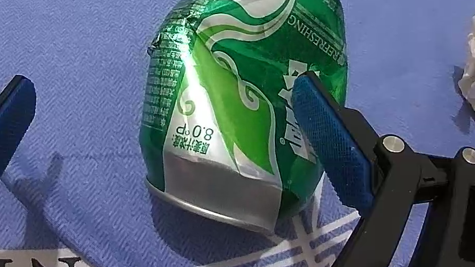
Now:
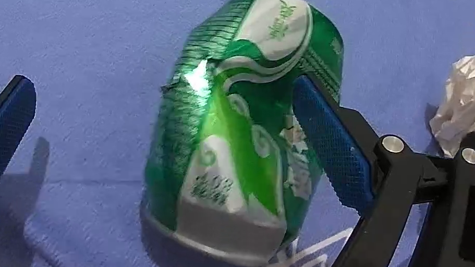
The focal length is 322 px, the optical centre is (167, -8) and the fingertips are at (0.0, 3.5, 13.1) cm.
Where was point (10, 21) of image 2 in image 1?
[27, 20]
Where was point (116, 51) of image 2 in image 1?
[120, 39]
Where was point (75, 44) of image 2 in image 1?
[85, 36]
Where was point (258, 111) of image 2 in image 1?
[246, 68]
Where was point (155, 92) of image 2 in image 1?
[146, 60]
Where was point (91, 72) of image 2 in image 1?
[98, 59]
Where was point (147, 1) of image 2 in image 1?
out of view
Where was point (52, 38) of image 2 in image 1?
[64, 32]
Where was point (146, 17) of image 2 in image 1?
[149, 8]
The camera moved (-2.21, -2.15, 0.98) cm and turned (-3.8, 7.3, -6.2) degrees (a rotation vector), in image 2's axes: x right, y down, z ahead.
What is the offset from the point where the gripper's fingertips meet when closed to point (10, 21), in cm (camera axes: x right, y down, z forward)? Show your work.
Same point in image 1: (27, 20)
Lens distortion: large, but it mostly cancels out here
Without the rotation = (27, 20) rotated by (3.8, -7.3, 6.2) degrees = (-26, -19)
Shift in y = -19 - 21 = -40 px
Pixels from centre = -19 - (-8) = -11 px
Depth = (focal length × move down - pixels from centre × move ahead) / shift = (322 × (-2.15) - (-11) × 0.98) / (-40) = (-692.3 - (-10.78)) / (-40) = -681.52 / (-40) = 17.0 cm
Right of the camera ≈ -9.1 cm
Down from the camera ≈ 1.7 cm
Offset = (right, down, depth) - fingertips = (-9.1, 1.7, 17.0) - (0.0, 3.5, 13.1) = (-9.1, -1.8, 3.9) cm
If I closed now, would that point be between the fingertips? no
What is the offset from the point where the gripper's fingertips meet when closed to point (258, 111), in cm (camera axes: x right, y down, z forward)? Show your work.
Same point in image 1: (246, 68)
Lens distortion: too large to triangulate
Depth ≈ 10.1 cm
Right of the camera ≈ 3.1 cm
Down from the camera ≈ 4.1 cm
Offset = (right, down, depth) - fingertips = (3.1, 4.1, 10.1) - (0.0, 3.5, 13.1) = (3.1, 0.6, -3.0) cm
If I closed now, would that point be between the fingertips? maybe
